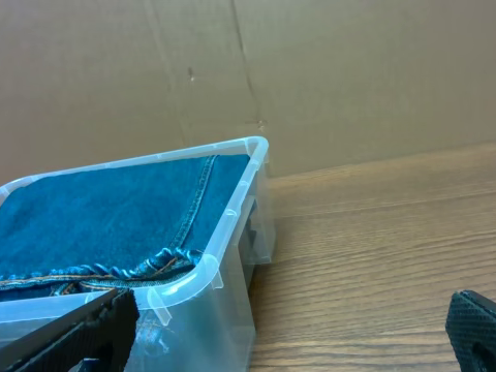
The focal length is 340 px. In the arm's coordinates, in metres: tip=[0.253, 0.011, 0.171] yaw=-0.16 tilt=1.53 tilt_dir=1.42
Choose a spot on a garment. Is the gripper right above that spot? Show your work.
Garment: at (93, 230)
Where the gripper would land: below the picture
Error right in the picture ≈ -0.203 m
Error up in the picture ≈ 0.185 m
Picture right, in the arm's axes = (cos(yaw), sin(yaw)) = (cos(-0.16), sin(-0.16)) = (0.987, -0.159)
Picture up, in the arm's axes = (-sin(yaw), cos(yaw)) = (0.159, 0.987)
Move = error right * picture right + error up * picture up = -0.203 * (0.987, -0.159) + 0.185 * (0.159, 0.987) = (-0.171, 0.215) m
Target = tip + move = (0.253, 0.011) + (-0.171, 0.215) = (0.082, 0.226) m
Length of the move = sqrt((-0.171)^2 + 0.215^2) = 0.275 m
Lined up (within 0.02 m)? 0.275 >= 0.02, so no
